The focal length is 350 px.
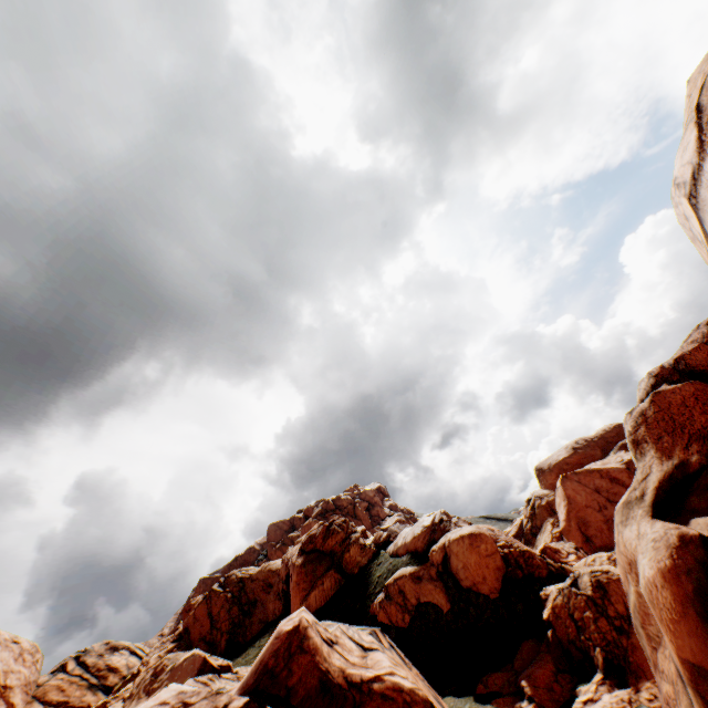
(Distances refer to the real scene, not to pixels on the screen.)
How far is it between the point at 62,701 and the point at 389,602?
215 ft

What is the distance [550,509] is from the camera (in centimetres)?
6419

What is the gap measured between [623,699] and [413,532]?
71.7ft

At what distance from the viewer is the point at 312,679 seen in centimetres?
1218

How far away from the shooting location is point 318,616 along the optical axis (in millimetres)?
42094

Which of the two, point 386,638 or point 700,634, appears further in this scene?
point 386,638

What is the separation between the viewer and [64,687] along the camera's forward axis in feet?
195

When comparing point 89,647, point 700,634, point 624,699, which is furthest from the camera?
point 89,647

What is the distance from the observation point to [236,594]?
57.2m

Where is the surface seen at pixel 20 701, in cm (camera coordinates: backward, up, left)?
(-5541, -5445, 5220)

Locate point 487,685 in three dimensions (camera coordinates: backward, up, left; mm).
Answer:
(-23312, -21819, -8779)

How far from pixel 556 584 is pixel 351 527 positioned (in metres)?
28.9

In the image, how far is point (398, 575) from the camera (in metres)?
34.1

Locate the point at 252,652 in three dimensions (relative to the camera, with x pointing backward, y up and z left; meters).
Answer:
(-44.91, -37.82, 12.84)

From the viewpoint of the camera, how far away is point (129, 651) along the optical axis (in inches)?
2756

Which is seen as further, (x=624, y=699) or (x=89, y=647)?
(x=89, y=647)

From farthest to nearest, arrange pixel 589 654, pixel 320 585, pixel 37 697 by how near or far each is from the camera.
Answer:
pixel 37 697, pixel 320 585, pixel 589 654

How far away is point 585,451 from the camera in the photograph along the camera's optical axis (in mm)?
67312

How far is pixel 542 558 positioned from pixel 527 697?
1216 centimetres

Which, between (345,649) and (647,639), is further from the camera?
(345,649)

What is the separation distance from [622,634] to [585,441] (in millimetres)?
57189

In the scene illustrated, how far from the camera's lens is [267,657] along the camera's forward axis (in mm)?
12562

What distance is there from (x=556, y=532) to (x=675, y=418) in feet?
195
